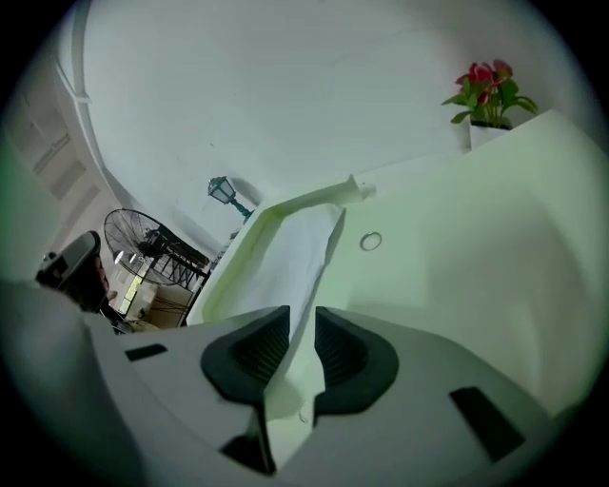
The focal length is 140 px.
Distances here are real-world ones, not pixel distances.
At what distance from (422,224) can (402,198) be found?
56mm

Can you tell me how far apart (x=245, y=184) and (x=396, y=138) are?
403 millimetres

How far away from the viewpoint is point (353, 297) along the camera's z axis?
14.4 cm

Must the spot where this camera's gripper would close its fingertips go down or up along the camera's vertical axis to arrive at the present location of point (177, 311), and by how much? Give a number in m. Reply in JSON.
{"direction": "down", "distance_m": 1.134}

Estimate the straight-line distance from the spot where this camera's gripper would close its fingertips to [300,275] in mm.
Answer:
89

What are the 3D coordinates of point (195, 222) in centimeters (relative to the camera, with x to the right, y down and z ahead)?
(-69.5, -11.4, 78.6)

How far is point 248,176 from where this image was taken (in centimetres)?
37.8

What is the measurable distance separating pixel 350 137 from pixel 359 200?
12.4 centimetres

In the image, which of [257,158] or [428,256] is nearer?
[428,256]

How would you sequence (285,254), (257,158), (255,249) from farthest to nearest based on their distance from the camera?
(257,158) → (255,249) → (285,254)

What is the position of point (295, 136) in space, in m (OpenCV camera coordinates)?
(-0.019, -0.211, 0.256)

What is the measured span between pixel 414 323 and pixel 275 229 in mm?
268

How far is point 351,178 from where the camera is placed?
19.2 cm

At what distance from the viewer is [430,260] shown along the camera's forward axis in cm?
11.4

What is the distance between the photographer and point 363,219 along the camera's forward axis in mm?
199

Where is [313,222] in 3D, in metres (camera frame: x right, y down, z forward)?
(0.015, -0.030, 0.235)

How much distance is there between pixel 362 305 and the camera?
0.132 metres

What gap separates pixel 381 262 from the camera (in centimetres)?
14.9

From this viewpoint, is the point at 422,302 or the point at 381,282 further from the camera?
the point at 381,282

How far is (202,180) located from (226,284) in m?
0.444

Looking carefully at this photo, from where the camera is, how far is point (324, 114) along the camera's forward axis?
0.206 meters

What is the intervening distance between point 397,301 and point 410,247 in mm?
60

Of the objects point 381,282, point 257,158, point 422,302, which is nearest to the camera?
point 422,302

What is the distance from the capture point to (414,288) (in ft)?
0.362

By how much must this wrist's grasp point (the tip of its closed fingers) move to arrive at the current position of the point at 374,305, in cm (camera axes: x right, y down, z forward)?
(7.5, 1.1, 1.8)

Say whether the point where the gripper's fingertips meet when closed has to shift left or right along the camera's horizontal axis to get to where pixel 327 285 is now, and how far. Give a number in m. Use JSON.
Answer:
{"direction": "right", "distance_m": 0.035}

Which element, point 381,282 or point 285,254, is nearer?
point 381,282
